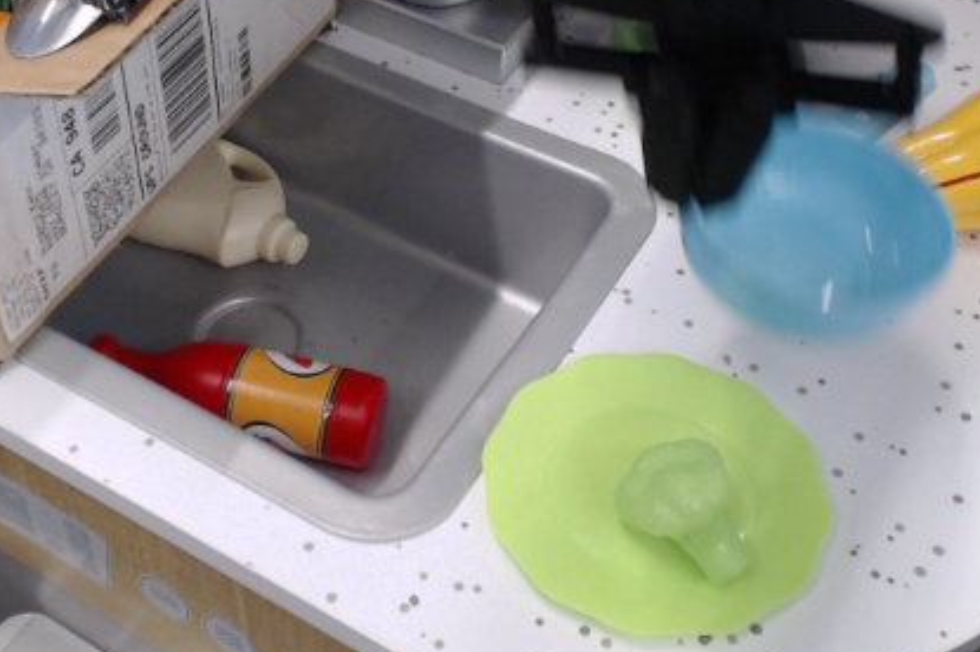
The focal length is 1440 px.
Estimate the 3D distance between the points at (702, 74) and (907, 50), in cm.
5.1
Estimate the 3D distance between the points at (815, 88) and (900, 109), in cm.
2.2
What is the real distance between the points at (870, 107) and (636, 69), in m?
0.060
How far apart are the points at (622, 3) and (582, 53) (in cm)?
2.2
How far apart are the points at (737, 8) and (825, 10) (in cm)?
2.6
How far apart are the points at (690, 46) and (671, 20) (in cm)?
2.3
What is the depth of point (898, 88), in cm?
36.2
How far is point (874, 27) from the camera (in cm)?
35.1
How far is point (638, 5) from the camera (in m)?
0.358
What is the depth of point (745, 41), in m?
0.350
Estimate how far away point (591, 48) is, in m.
0.375
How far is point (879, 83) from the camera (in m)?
0.364
